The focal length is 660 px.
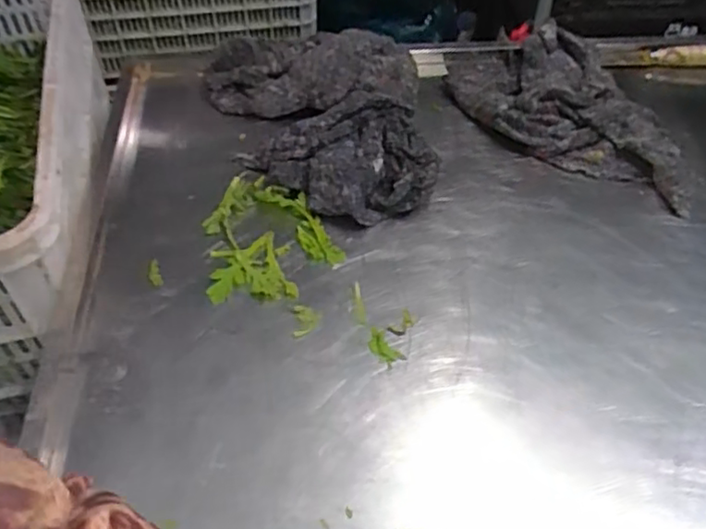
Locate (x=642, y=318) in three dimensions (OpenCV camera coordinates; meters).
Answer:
(0.264, 0.050, 0.597)

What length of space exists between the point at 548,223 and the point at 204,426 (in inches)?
15.51

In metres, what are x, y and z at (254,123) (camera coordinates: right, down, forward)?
(-0.117, -0.169, 0.782)

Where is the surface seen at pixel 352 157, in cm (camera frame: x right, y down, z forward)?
(0.0, -10.9, 66.5)

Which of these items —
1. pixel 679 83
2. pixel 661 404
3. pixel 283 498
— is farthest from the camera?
pixel 679 83

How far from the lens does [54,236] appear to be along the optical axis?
595 mm

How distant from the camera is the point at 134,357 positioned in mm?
568

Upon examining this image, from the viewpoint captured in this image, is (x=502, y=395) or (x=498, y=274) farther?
(x=498, y=274)

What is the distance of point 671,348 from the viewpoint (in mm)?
575

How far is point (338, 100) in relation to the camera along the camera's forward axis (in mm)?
747

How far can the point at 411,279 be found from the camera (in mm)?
632

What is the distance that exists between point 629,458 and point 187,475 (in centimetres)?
34.1

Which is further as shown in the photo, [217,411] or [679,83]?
[679,83]

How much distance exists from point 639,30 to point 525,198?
345 mm

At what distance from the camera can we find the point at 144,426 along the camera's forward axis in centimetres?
52.5

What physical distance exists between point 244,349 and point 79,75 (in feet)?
1.75

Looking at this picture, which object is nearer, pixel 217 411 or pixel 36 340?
pixel 217 411

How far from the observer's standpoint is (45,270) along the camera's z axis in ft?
1.98

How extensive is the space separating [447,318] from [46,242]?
1.189 feet

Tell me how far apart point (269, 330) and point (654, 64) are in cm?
62.7

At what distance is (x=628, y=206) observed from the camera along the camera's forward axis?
691 mm

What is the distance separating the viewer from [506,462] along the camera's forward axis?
1.670 ft

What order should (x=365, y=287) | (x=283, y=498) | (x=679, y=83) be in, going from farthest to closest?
1. (x=679, y=83)
2. (x=365, y=287)
3. (x=283, y=498)
